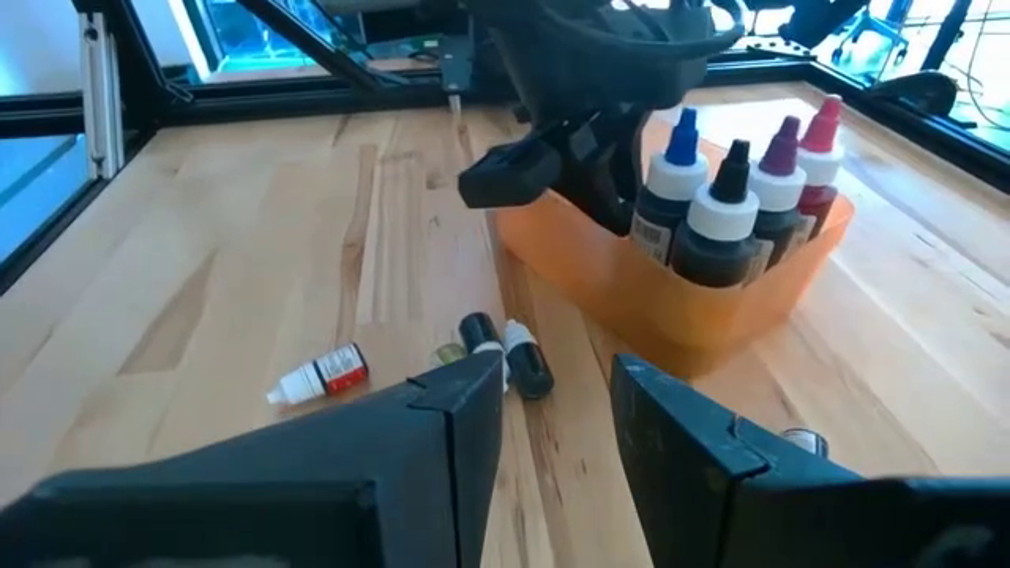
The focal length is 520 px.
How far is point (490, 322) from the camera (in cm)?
27.9
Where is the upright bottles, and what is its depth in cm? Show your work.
Pixel: (734, 190)
Edge pixels: (703, 284), (742, 141)
Span in pixels = √((742 − 703)² + (284 − 141)²) = 148 px
Actual span ≈ 6.3 cm
Depth = focal length × actual span ÷ span in pixels = 520 × 6.3 ÷ 148 = 22.1 cm
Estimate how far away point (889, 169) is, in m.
0.43
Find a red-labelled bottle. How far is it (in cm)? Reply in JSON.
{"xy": [319, 376], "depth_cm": 25.2}
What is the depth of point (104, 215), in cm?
40.0
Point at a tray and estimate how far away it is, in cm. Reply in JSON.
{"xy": [695, 300], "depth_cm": 23.2}
